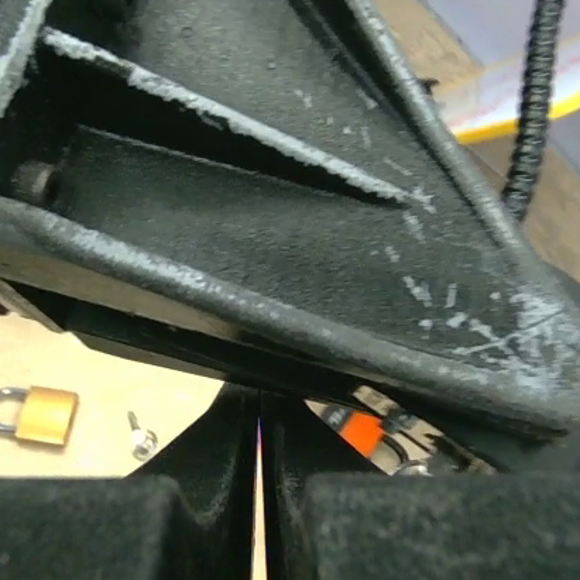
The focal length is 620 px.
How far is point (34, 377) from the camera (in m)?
0.420
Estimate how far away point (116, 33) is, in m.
0.083
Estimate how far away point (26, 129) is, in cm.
7.2
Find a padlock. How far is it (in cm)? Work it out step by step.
Location: (44, 418)
Opposite edges: (24, 441), (32, 386)
Size in pixels = √((32 − 24)² + (441 − 386)²) = 56 px
True size ≈ 3.5 cm
Distance = focal length × true size ÷ size in pixels = 620 × 3.5 ÷ 56 = 38.8 cm
